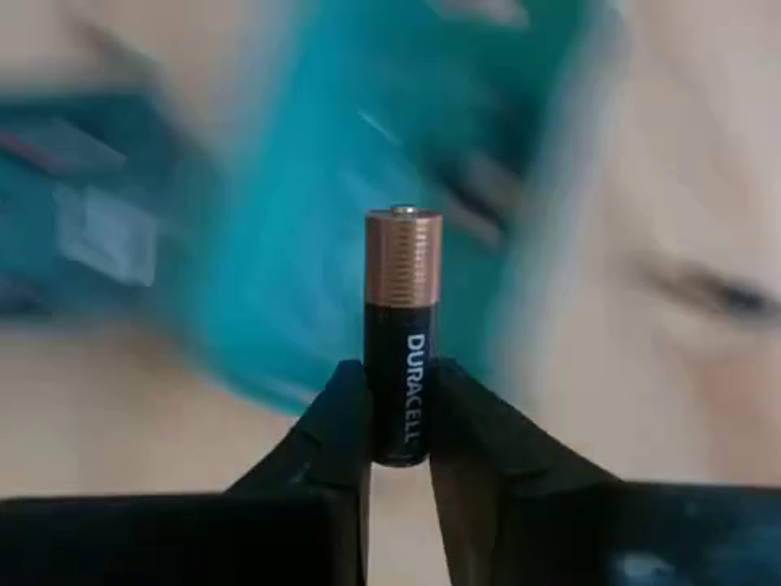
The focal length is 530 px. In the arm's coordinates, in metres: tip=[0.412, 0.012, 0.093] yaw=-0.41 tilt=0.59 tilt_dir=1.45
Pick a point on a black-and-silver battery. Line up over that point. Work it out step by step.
Black-and-silver battery: pixel (405, 228)
Spot straight below the gripper: (398, 385)
Offset right in the picture: about 0.004 m
Offset up in the picture: about 0.025 m
Picture right, in the arm's axes = (cos(yaw), sin(yaw)) = (cos(-0.41), sin(-0.41)) = (0.917, -0.399)
Picture up, in the arm's axes = (-sin(yaw), cos(yaw)) = (0.399, 0.917)
Move = offset right * picture right + offset up * picture up = 0.004 * (0.917, -0.399) + 0.025 * (0.399, 0.917) = (0.014, 0.021) m
Target = tip + move = (0.412, 0.012) + (0.014, 0.021) = (0.426, 0.033) m
Length of the move = sqrt(0.014^2 + 0.021^2) = 0.025 m
Lined up before moving (within 0.02 m)? 0.025 >= 0.02, so no
